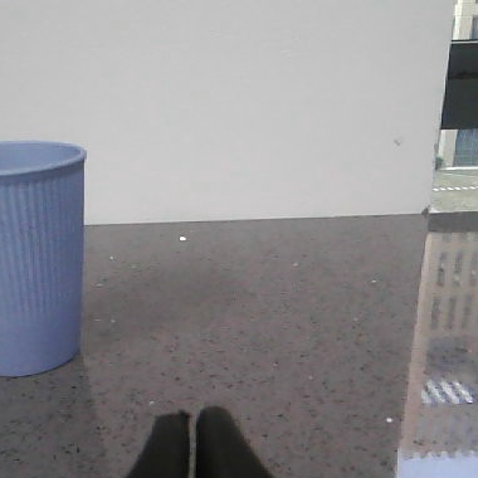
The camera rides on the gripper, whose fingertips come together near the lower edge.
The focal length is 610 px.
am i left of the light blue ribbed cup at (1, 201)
Nope.
